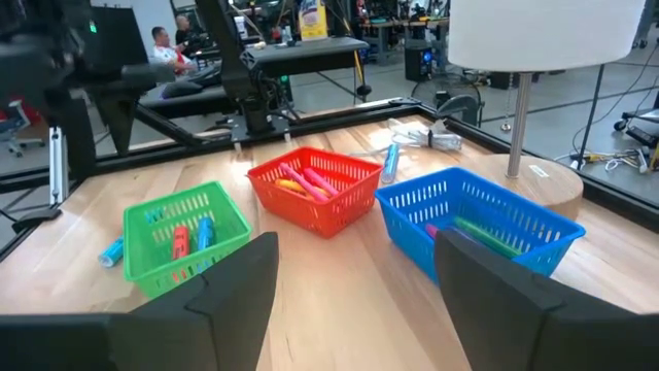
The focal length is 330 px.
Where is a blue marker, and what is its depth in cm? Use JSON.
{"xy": [110, 257], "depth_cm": 38.9}
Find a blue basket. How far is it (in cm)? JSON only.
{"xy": [447, 195], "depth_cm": 38.6}
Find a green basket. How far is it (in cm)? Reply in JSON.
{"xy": [151, 217], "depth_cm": 40.5}
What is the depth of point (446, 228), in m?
0.374
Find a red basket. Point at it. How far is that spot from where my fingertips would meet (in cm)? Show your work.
Where the fingertips would meet: at (358, 244), depth: about 10.9 cm
Red basket: at (348, 173), depth: about 45.6 cm
Forward = object depth - fingertip depth = 45.6 - 10.9 = 34.7 cm
Right of the fingertips: about 2.0 cm
Down from the fingertips: about -3.8 cm
Total distance = sqrt(forward^2 + right^2 + down^2) = sqrt(34.7^2 + 2.0^2 + (-3.8)^2) = 35.0 cm
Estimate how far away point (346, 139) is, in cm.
68.2
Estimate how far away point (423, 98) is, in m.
2.815
